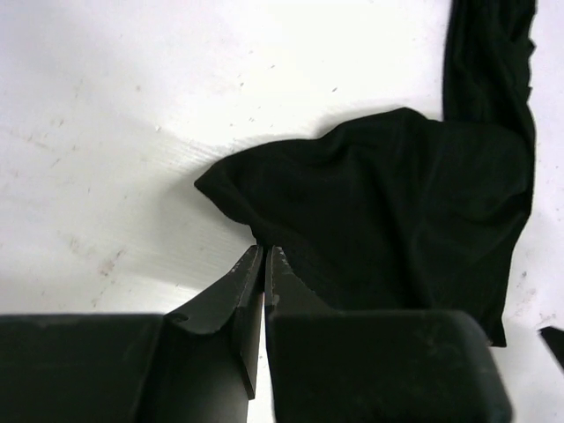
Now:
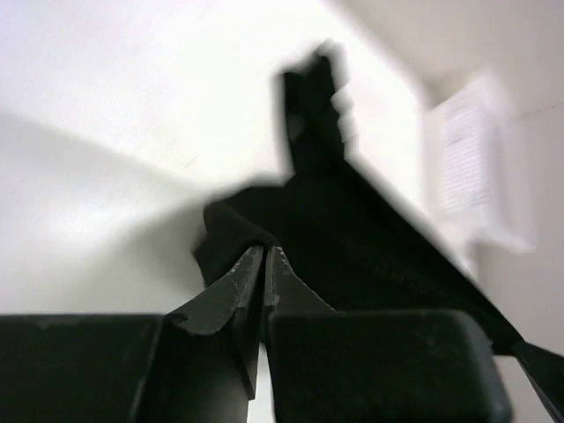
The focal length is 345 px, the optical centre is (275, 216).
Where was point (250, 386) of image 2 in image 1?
on the gripper
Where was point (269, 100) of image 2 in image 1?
[436, 26]
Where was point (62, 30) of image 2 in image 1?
out of view
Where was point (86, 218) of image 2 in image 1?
[206, 143]
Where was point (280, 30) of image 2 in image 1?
out of view
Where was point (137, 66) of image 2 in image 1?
out of view
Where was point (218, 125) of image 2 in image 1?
[371, 49]
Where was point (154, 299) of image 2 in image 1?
hidden
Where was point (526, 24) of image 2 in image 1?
out of view
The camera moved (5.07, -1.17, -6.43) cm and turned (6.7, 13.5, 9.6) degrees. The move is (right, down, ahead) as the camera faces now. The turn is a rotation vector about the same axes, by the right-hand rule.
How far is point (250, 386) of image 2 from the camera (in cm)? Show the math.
Match in image 1: it moves with the camera, so can't triangulate
Estimated depth: about 8.6 cm
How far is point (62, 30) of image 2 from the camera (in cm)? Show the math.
Match in image 1: out of view, so can't triangulate
Estimated depth: about 28.4 cm
